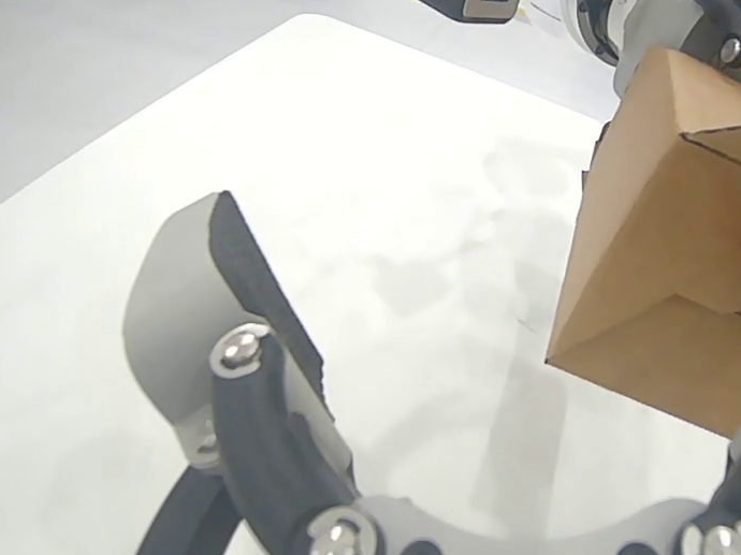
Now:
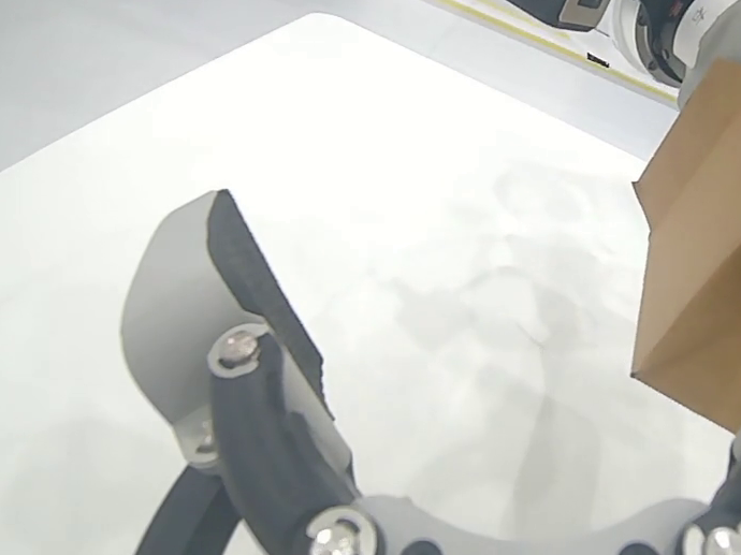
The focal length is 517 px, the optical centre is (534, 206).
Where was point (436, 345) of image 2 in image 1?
[423, 331]
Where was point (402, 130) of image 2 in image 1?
[387, 120]
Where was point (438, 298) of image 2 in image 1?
[425, 285]
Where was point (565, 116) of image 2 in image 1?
[568, 92]
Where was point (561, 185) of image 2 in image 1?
[551, 164]
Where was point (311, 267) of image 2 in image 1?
[297, 263]
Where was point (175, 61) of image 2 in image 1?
[176, 66]
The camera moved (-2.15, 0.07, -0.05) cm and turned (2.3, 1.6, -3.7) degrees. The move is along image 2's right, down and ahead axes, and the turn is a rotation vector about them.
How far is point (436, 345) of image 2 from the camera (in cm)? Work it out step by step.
Same point in image 1: (423, 331)
Lens distortion: small
Corrected for the turn = (423, 331) rotated by (-2.3, -1.6, 3.7) degrees = (398, 346)
Parallax in x = 398 - 436 = -38 px
Pixels from centre = 398 - 534 = -136 px
Depth = (focal length · move right - pixels from centre · move ahead) / parallax = (517 · (-2.15) - (-136) · (-0.05)) / (-38) = (-1111.55 - 6.8) / (-38) = -1118.35 / (-38) = 29.4 cm
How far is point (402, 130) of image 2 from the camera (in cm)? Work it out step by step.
Same point in image 1: (387, 120)
Lens distortion: small
Corrected for the turn = (387, 120) rotated by (-2.3, -1.6, 3.7) degrees = (377, 131)
Parallax in x = 377 - 402 = -25 px
Pixels from centre = 377 - 534 = -157 px
Depth = (focal length · move right - pixels from centre · move ahead) / parallax = (517 · (-2.15) - (-157) · (-0.05)) / (-25) = (-1111.55 - 7.85) / (-25) = -1119.4 / (-25) = 44.8 cm
